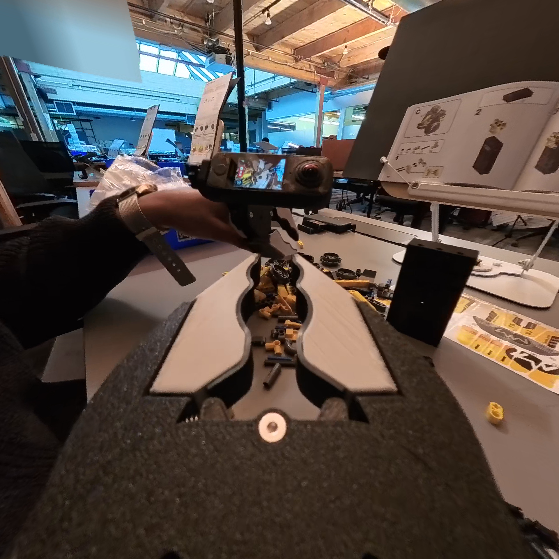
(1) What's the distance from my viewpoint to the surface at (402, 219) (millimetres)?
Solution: I'd estimate 2544 millimetres.
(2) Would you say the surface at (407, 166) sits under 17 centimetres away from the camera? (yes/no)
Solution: no
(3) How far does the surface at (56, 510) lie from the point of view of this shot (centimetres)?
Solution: 4.3 centimetres, roughly.
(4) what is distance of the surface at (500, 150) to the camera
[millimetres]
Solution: About 304 millimetres from the camera.
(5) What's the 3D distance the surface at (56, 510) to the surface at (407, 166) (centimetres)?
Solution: Just about 48.9 centimetres.
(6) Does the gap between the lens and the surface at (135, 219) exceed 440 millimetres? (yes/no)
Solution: no
